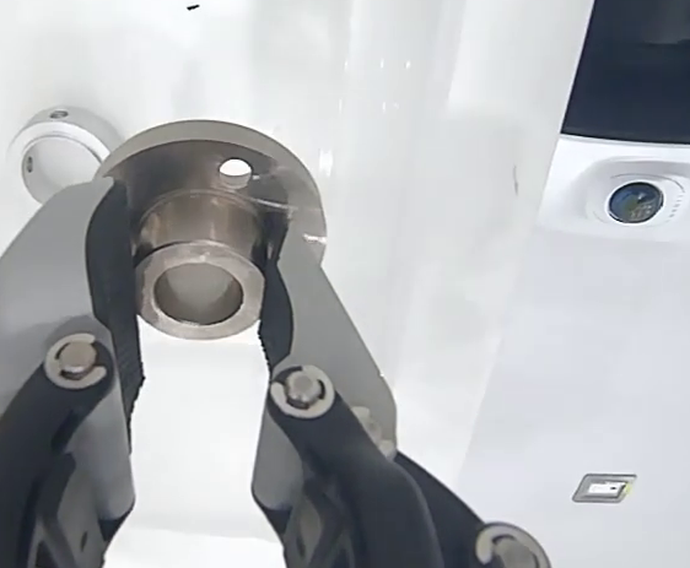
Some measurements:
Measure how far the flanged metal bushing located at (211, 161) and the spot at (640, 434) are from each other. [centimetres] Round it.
202cm.

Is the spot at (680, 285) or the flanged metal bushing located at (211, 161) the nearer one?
The flanged metal bushing located at (211, 161).

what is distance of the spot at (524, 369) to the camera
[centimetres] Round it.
166cm.

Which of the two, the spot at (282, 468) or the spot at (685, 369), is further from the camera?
The spot at (685, 369).

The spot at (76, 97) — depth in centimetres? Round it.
22cm.

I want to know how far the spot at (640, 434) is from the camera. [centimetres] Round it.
190cm.

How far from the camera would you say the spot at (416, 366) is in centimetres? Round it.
33cm.

